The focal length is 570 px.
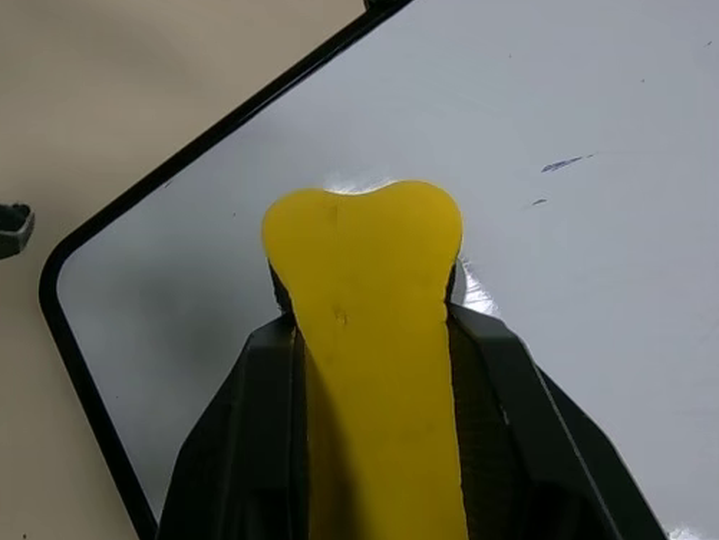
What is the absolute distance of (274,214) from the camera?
0.326 feet

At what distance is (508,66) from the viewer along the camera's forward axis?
128mm

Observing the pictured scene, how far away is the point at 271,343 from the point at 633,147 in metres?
0.08

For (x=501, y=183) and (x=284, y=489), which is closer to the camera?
(x=284, y=489)

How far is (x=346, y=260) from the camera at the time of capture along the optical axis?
0.10 metres

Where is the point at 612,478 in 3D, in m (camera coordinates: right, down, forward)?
(0.028, 0.023, 0.065)

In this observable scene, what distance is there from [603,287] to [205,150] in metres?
0.09

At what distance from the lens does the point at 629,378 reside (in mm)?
106

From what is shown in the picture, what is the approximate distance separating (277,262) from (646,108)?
8.3cm

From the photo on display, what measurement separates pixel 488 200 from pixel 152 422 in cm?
8.4

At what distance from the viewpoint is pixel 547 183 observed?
0.391 feet

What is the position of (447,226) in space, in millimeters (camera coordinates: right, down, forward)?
(15, -7, 99)

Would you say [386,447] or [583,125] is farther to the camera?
[583,125]

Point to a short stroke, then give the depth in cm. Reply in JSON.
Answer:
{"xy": [566, 163], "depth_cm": 12.0}

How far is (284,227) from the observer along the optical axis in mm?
98

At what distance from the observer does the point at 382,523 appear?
0.08 meters

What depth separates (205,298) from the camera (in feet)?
0.40

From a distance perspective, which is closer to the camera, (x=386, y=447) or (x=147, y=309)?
(x=386, y=447)
